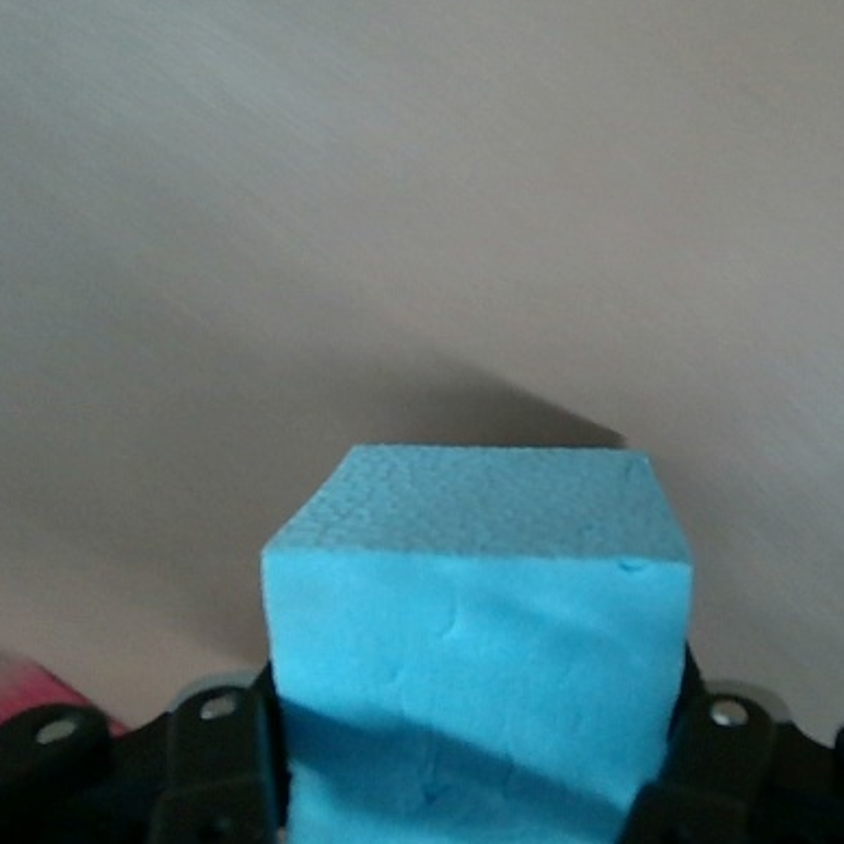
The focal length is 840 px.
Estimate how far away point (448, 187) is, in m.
0.167
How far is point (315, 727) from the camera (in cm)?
11.9
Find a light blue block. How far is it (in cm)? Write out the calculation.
Pixel: (480, 606)
Edges: (272, 650), (682, 650)
Size in the image = 682 − 272 = 410 px
Physical size ≈ 5.7 cm
Depth = focal length × physical size / size in the image = 840 × 5.7 / 410 = 11.7 cm
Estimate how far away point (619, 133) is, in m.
0.167
